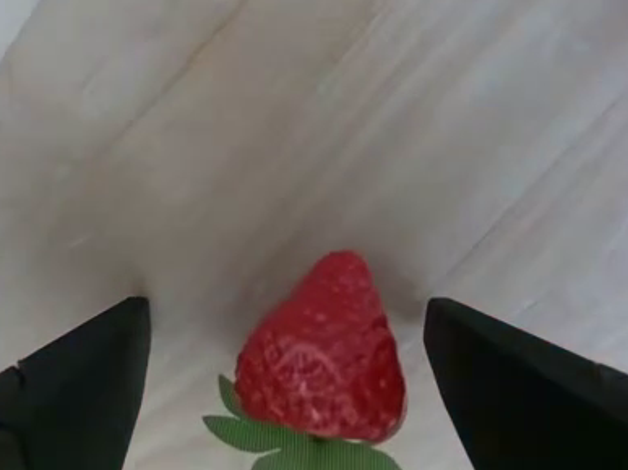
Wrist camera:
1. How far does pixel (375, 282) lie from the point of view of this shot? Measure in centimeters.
10.8 cm
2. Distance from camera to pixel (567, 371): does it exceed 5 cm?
yep
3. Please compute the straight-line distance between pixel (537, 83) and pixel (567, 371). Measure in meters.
0.051 m
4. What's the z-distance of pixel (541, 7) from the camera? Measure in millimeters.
94 mm
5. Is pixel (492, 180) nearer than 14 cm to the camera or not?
yep
